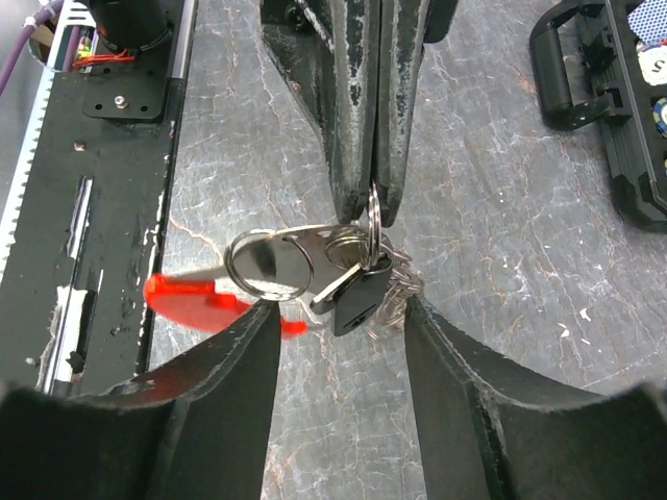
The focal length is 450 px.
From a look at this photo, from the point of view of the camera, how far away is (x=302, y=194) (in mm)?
394

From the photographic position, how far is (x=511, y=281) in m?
0.374

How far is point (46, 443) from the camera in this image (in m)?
0.039

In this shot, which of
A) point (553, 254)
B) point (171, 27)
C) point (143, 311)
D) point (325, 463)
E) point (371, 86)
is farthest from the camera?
point (171, 27)

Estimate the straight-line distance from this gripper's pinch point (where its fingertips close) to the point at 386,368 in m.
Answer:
0.215

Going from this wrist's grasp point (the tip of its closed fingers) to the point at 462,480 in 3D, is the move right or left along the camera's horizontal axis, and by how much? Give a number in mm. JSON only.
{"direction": "right", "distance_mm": 19}

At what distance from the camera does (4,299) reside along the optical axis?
353mm

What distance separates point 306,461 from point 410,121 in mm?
296

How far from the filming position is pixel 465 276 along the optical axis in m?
0.374

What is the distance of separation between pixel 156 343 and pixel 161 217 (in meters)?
0.105

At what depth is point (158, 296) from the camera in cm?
13.5

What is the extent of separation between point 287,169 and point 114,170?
149 mm

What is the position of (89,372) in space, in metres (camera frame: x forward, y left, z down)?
(0.340, 0.183, 0.092)

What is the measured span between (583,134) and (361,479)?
0.368 m

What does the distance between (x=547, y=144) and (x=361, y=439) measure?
1.031 ft

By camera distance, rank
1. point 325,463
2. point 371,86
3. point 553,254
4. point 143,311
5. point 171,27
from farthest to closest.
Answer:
point 171,27, point 553,254, point 143,311, point 325,463, point 371,86

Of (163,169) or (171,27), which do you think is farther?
(171,27)

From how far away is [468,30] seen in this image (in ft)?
1.515

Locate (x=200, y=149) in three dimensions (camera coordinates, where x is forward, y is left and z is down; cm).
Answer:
(40.6, 11.8, -9.0)

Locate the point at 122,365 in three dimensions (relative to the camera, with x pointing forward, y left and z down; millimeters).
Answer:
(343, 159, 87)

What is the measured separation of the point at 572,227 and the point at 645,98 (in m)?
0.122

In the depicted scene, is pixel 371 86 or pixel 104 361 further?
pixel 104 361

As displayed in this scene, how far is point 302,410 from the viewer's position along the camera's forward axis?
0.336 meters

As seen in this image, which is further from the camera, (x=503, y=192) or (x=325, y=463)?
(x=503, y=192)

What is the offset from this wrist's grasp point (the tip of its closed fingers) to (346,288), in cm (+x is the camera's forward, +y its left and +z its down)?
(-3.0, -0.1, -0.7)

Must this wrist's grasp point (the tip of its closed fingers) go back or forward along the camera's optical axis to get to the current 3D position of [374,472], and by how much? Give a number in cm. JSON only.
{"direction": "forward", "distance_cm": 17.4}

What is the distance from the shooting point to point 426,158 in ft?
1.345
